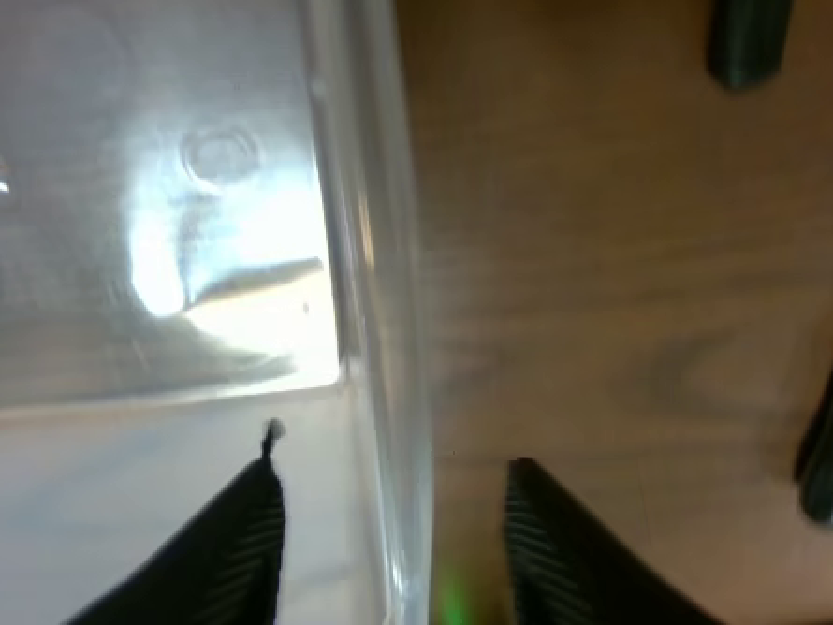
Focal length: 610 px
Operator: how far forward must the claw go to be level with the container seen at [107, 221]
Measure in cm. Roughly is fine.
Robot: 9
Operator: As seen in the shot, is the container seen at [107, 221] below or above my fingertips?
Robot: above
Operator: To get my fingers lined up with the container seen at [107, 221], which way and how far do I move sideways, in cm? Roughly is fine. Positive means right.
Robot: -8
